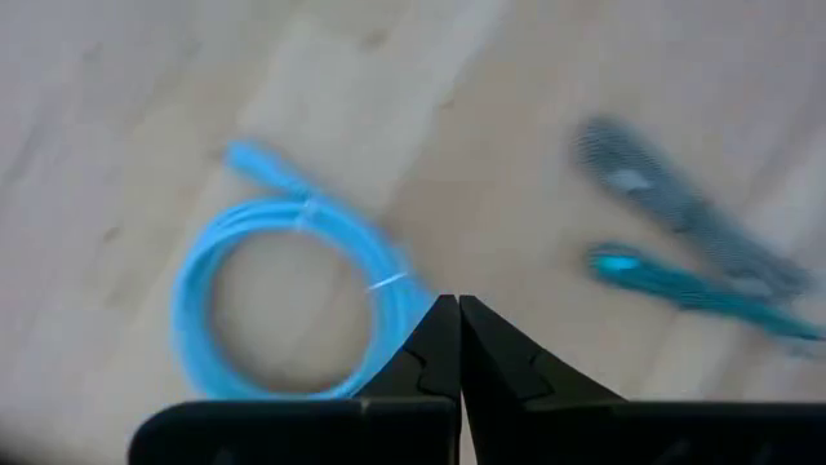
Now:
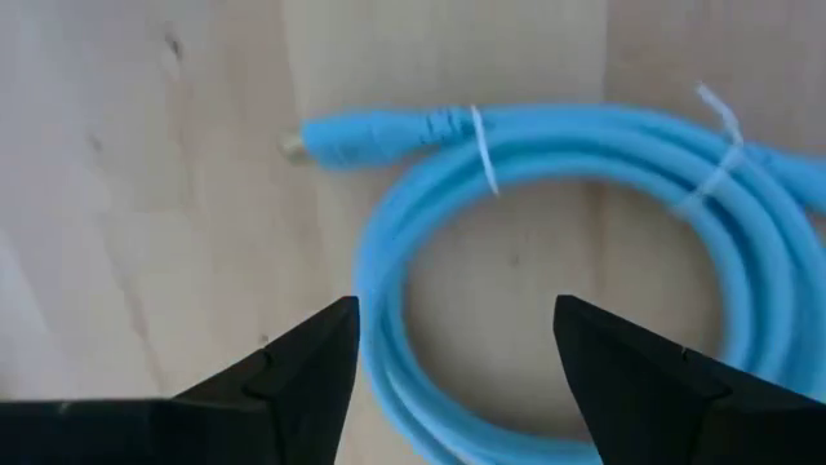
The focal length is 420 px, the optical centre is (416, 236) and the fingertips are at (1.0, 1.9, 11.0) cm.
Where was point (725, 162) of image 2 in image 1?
[389, 280]
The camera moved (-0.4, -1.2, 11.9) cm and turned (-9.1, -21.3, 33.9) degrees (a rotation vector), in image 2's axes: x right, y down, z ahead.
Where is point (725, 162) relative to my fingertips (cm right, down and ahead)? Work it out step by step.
Same point in image 1: (389, 280)
Lens distortion: small
Without the rotation = (389, 280) rotated by (9.1, 21.3, -33.9) degrees = (551, 178)
Shift in x = 551 − 725 = -174 px
Pixels from centre = 551 − 416 = 135 px
Depth = (focal length × move right − pixels from centre × move ahead) / shift = (420 × (-0.4) − 135 × 11.9) / (-174) = (-168 − 1606.5) / (-174) = -1774.5 / (-174) = 10.2 cm
Right of the camera = (x − centre x) × depth / focal length = (725 − 416) × 10.2 / 420 = 7.5 cm
Down from the camera = (y − centre y) × depth / focal length = (162 − 236) × 10.2 / 420 = -1.8 cm
From the fingertips = (right, down, depth) − fingertips = (7.5, -1.8, 10.2) − (1.0, 1.9, 11.0) = (6.5, -3.7, -0.8) cm
Between the fingers? no
